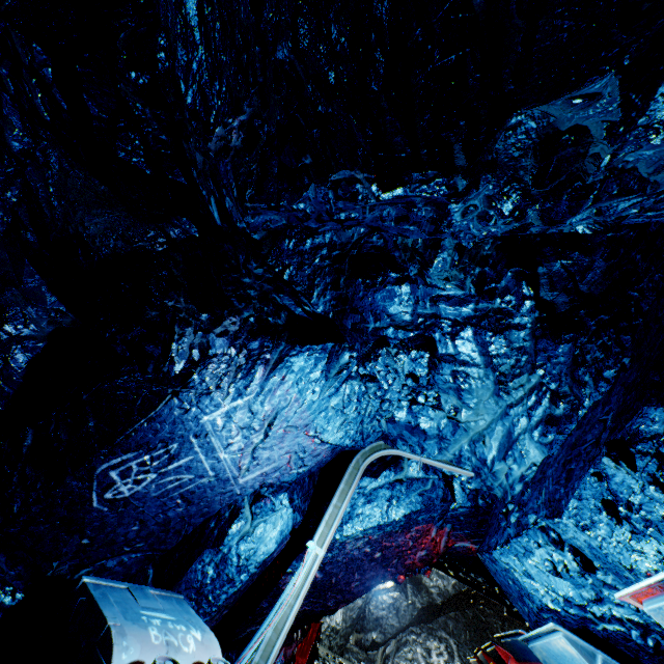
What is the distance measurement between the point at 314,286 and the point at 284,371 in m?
1.14

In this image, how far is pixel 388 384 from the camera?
14.8ft

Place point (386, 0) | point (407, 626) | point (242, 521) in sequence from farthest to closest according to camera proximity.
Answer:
point (407, 626), point (242, 521), point (386, 0)

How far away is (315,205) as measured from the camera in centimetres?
242

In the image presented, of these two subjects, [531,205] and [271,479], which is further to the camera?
[271,479]

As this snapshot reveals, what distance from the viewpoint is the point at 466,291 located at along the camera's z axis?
3691mm

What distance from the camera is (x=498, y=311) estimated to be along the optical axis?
143 inches

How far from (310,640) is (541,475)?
7.56 m

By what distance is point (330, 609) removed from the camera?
5.45 meters

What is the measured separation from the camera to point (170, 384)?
12.1 ft

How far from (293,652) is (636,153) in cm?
785

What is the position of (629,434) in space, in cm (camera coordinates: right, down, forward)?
(179, 61, 199)

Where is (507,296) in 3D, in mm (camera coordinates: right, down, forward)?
(1868, -380, 3527)

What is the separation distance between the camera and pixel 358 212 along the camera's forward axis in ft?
7.71

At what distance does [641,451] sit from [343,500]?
378 centimetres

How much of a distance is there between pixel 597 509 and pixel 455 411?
220 cm

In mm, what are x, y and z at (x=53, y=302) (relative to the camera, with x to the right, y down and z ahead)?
(-2979, -316, 3551)

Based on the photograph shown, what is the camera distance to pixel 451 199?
1.62 m

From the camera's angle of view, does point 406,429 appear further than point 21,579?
Yes

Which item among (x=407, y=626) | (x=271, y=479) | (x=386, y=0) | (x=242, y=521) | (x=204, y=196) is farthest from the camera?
(x=407, y=626)

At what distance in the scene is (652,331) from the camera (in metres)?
2.34

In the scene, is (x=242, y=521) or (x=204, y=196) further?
(x=242, y=521)

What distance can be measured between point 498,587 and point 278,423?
25.0 feet
